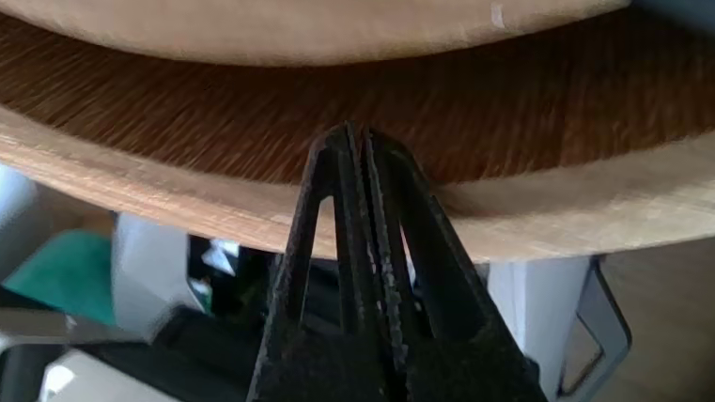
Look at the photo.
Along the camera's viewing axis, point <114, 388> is 37 centimetres out.
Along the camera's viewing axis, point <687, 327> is 83 centimetres out.
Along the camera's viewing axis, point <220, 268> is 76 centimetres out.
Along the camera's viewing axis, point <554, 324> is 59 centimetres out.
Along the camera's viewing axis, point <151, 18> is 13 centimetres out.
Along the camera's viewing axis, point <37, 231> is 120 centimetres out.
